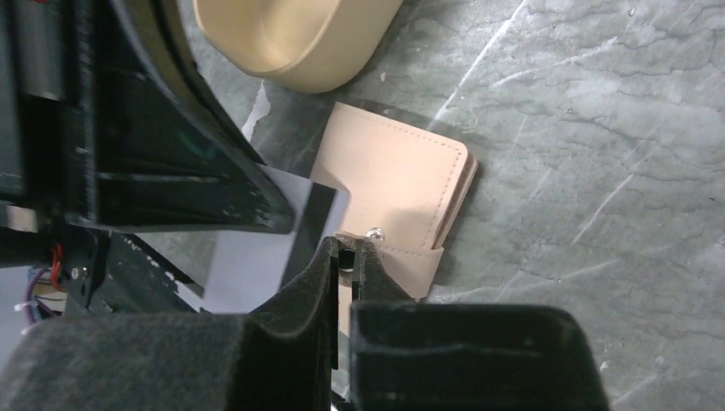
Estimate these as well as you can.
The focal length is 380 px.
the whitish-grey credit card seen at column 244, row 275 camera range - 19.2cm
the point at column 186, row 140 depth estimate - 15.4cm
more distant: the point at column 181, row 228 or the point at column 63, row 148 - the point at column 181, row 228
